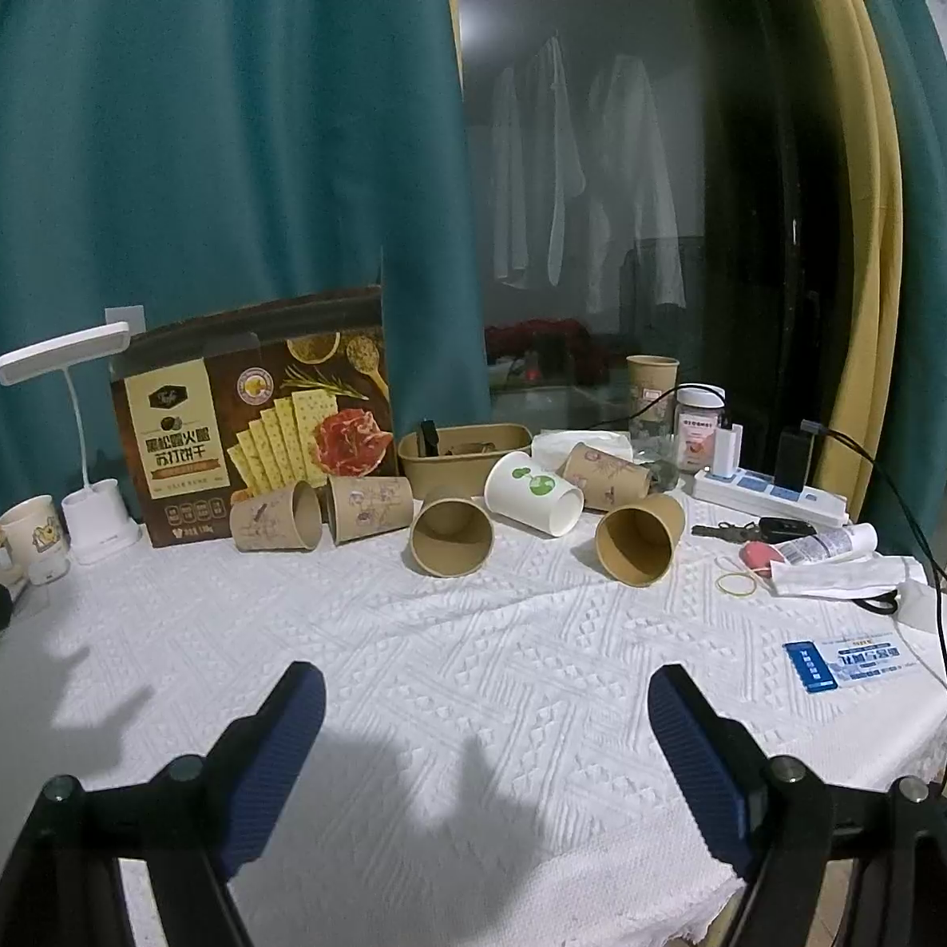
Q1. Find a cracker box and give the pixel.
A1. (253, 432)

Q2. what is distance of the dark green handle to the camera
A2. no dark green handle in this image

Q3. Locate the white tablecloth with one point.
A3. (477, 663)

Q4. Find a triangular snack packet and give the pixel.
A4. not in frame

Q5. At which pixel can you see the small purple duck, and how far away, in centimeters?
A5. no small purple duck visible

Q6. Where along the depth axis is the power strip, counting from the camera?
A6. 49.3 centimetres

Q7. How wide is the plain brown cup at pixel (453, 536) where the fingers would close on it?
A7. 7.6 centimetres

